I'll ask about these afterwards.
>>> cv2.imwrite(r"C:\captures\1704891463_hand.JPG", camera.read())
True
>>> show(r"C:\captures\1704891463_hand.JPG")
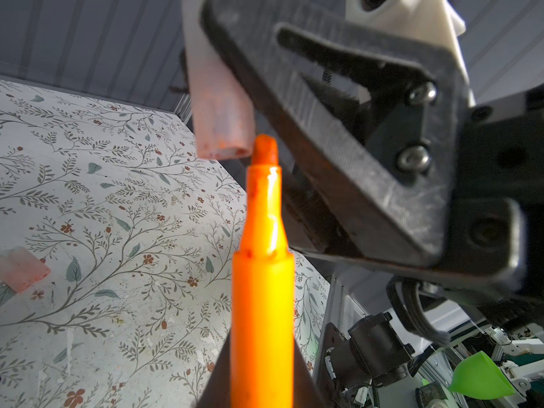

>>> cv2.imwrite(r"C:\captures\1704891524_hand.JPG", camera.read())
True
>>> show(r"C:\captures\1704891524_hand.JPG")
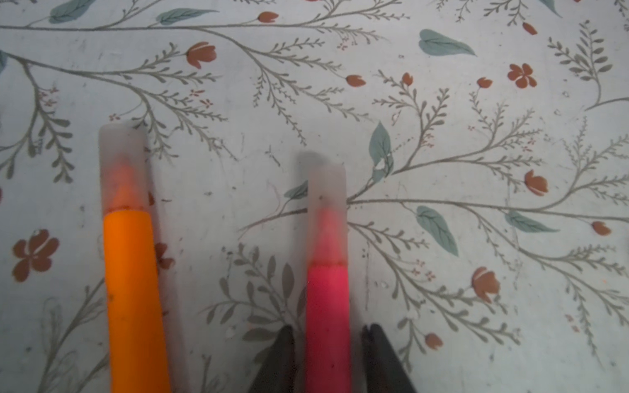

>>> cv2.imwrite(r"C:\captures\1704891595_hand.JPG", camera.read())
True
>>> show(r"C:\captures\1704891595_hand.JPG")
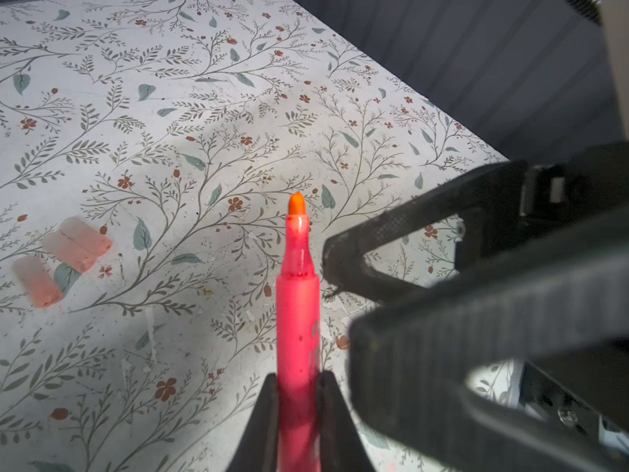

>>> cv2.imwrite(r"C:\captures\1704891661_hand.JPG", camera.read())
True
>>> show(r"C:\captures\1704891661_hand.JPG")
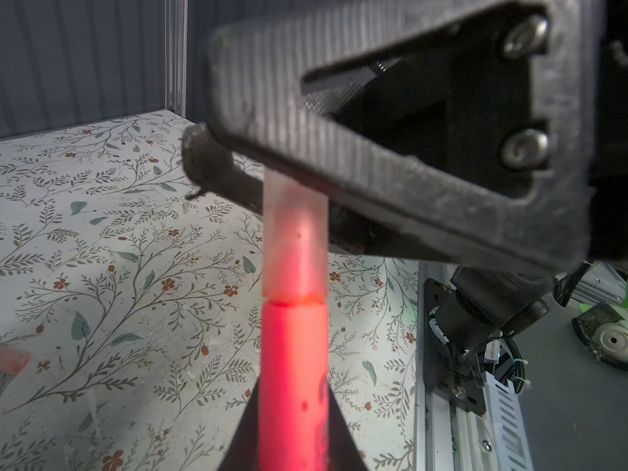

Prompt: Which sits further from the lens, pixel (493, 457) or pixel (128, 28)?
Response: I'd go with pixel (128, 28).

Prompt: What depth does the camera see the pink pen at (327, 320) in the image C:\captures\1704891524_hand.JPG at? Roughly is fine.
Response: 9 centimetres, roughly.

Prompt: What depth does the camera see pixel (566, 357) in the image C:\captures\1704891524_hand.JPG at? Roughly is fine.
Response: 10 centimetres or so.

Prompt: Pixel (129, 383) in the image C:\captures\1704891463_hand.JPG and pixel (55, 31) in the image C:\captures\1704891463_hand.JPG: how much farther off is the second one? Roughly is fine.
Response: 18 centimetres behind.

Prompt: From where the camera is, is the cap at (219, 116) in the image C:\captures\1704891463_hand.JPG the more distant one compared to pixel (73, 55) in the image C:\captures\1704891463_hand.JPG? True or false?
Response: false

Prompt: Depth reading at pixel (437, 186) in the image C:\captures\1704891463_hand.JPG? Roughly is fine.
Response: Looks like 7 centimetres.

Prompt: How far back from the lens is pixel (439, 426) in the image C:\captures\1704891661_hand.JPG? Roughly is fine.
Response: The depth is 30 centimetres.

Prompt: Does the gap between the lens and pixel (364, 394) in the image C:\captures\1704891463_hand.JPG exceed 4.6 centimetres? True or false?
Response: true

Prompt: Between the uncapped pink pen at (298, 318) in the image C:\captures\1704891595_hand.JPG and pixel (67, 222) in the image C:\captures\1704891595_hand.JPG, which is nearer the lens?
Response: The uncapped pink pen at (298, 318) in the image C:\captures\1704891595_hand.JPG.

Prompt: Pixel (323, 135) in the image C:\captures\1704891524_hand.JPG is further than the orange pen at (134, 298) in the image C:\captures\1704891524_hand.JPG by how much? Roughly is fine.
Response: Close to 3 centimetres.

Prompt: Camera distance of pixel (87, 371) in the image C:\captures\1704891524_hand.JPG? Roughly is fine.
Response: I'd estimate 10 centimetres.

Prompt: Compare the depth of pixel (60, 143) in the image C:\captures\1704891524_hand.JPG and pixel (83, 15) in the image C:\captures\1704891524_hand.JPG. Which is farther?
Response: Pixel (83, 15) in the image C:\captures\1704891524_hand.JPG is the more distant one.

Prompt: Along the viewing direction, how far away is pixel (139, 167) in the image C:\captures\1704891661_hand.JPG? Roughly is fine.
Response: Close to 45 centimetres.

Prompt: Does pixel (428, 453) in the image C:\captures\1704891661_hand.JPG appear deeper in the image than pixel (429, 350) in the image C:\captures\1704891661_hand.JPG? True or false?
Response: false

